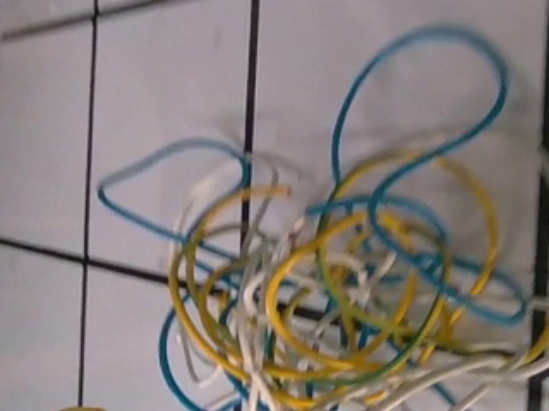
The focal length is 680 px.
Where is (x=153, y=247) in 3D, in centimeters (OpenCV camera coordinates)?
(-4.3, 1.5, 25.3)

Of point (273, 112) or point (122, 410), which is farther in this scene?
point (122, 410)

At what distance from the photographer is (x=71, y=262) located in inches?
11.75

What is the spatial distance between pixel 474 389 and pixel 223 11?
0.464 feet

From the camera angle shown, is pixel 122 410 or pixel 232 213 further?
pixel 122 410

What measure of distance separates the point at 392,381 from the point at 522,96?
0.071m

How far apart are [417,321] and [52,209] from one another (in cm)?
20.1

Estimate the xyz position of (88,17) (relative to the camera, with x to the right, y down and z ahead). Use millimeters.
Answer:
(-75, -77, 289)

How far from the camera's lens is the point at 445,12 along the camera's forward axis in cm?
15.9

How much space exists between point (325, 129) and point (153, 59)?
0.092m

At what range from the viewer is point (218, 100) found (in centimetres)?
22.5

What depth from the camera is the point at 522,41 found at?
0.472 ft

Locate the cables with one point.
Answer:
(338, 322)

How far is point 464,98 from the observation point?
0.509 ft

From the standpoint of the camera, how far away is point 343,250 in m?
0.170

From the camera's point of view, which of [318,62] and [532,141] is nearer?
[532,141]

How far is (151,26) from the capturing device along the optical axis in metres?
0.254

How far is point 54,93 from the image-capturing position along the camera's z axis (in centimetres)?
31.2
